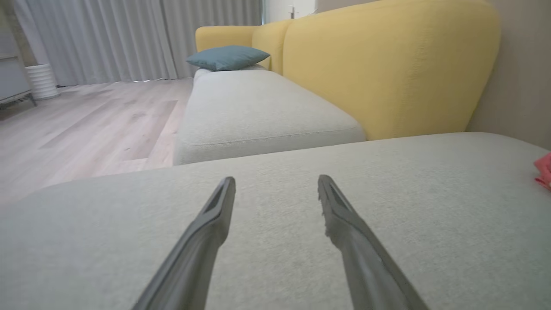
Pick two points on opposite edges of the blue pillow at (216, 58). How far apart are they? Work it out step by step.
Physical size ~ 65.3 cm
Opposite edges: (186, 60), (269, 55)
Apparent size = sqrt((269 - 186)**2 + (60 - 55)**2) = 83 px
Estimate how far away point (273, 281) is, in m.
0.179
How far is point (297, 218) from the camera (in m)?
0.239
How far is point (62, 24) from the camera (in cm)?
258.8
